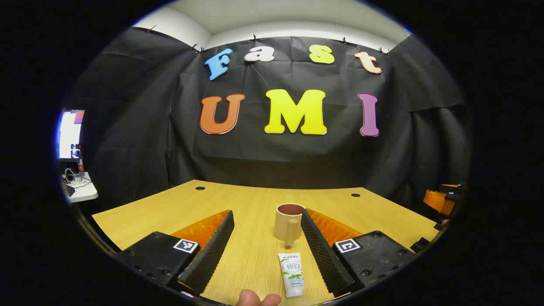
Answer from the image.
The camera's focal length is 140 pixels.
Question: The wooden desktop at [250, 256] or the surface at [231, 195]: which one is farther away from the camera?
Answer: The surface at [231, 195], it's more distant.

